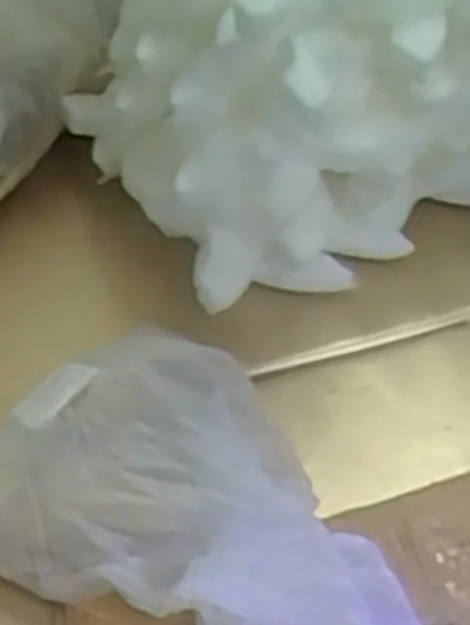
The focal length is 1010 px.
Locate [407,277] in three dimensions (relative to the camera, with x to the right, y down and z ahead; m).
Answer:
(0.096, -0.019, 0.563)

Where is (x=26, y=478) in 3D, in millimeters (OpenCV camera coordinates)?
(-89, 71, 433)

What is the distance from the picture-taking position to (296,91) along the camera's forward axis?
0.459m

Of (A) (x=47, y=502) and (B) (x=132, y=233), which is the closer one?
(A) (x=47, y=502)

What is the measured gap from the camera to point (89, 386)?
447 millimetres

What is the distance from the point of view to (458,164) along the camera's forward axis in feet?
1.842

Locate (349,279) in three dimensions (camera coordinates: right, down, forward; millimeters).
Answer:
(63, -18, 556)

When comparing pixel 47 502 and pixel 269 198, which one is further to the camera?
pixel 269 198

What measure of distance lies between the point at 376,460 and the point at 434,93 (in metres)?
0.186

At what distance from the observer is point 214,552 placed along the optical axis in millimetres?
377

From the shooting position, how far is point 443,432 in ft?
1.570

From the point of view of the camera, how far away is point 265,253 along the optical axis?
1.731ft

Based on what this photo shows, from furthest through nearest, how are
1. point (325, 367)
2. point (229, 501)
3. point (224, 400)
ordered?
point (325, 367) → point (224, 400) → point (229, 501)

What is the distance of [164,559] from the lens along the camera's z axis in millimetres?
394

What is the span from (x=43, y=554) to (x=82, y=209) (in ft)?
0.772

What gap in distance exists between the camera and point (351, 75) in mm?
500

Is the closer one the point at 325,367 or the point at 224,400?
the point at 224,400

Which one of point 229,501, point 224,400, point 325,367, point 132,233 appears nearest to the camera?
point 229,501

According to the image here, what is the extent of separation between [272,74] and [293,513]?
8.54 inches

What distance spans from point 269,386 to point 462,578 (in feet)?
0.466

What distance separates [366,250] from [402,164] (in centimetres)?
5.9

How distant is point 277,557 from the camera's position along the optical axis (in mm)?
369

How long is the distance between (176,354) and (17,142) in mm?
196
